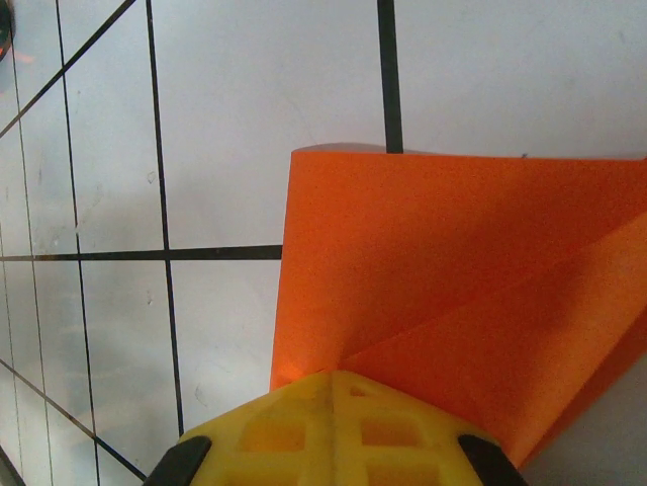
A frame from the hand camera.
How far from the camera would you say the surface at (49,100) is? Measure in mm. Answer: 232 mm
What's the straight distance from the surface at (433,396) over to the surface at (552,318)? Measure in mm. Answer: 27 mm
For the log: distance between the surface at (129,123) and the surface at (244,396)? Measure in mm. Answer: 118 mm
